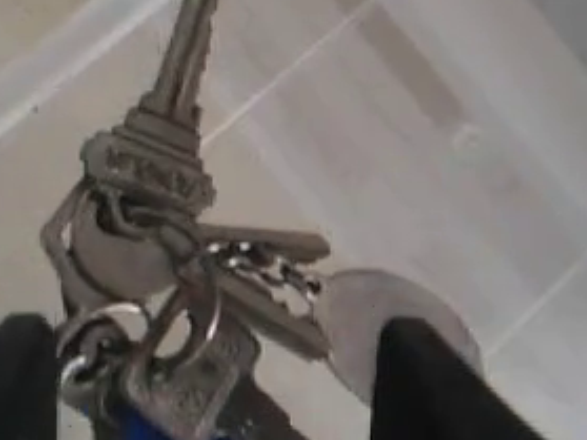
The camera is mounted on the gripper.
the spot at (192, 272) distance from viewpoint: 19 centimeters
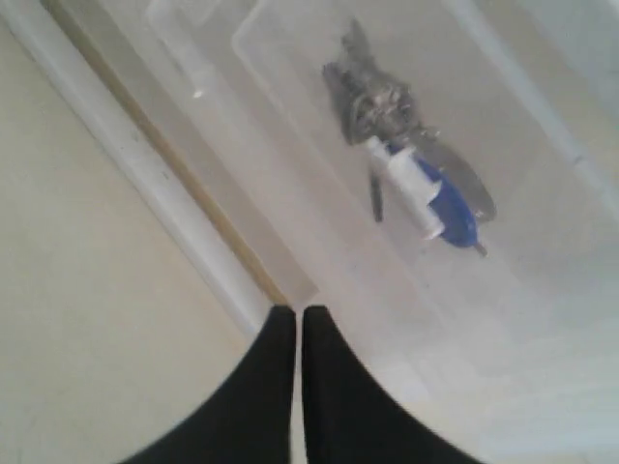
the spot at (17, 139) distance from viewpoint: 26 centimeters
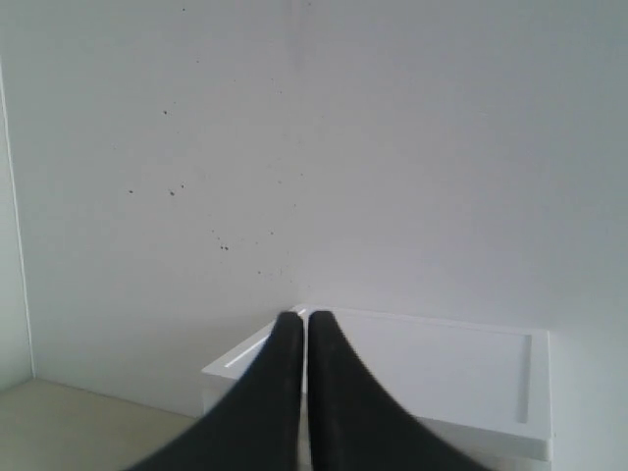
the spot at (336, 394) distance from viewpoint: 8 centimeters
